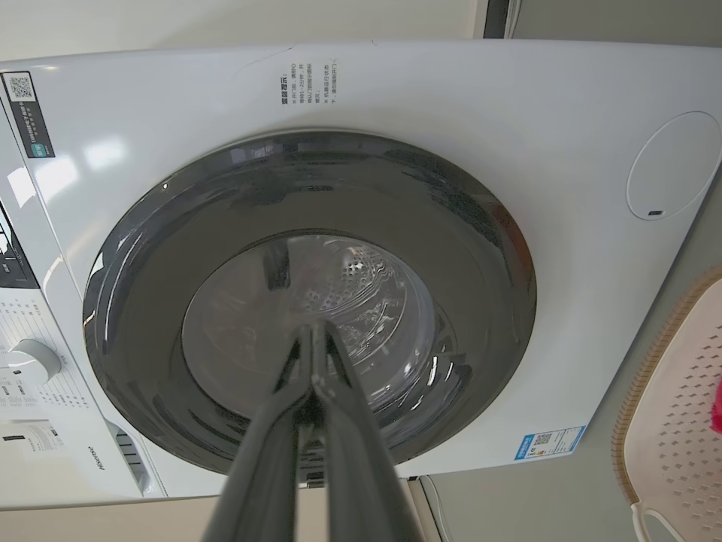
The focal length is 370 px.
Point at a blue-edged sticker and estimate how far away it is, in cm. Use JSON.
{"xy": [559, 441], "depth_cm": 53.5}
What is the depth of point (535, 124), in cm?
31.1
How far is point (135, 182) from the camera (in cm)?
29.8
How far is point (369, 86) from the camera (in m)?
0.285
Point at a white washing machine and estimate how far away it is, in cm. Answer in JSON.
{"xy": [432, 193], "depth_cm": 29.3}
